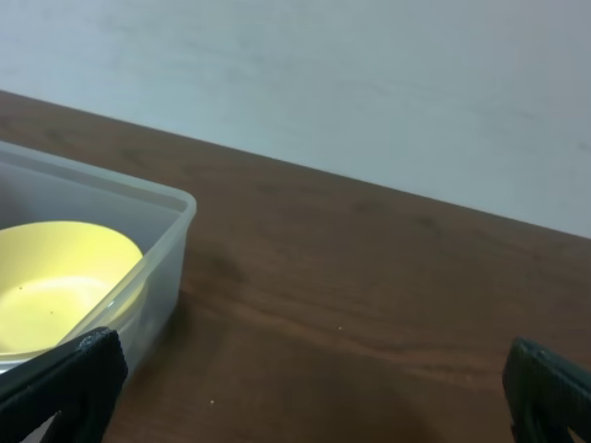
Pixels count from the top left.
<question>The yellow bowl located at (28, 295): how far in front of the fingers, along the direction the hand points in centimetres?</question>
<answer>About 14.2 cm.</answer>
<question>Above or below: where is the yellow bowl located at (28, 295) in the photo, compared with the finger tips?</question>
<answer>Above.</answer>
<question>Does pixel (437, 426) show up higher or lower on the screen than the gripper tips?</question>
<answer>Lower.</answer>
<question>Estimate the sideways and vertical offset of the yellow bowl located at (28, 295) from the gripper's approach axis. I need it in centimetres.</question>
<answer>Left by 18.3 cm, then down by 8.2 cm.</answer>
